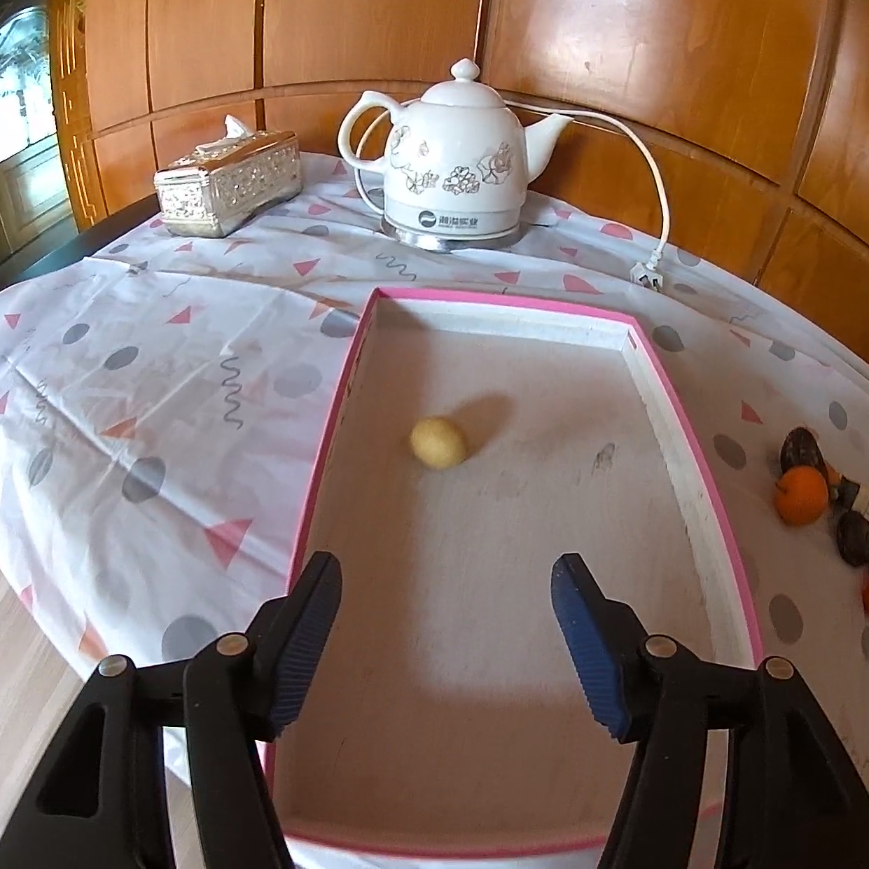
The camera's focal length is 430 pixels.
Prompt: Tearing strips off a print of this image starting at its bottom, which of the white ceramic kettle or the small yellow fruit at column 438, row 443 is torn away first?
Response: the small yellow fruit

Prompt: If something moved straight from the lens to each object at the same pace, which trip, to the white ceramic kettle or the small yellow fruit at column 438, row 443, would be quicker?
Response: the small yellow fruit

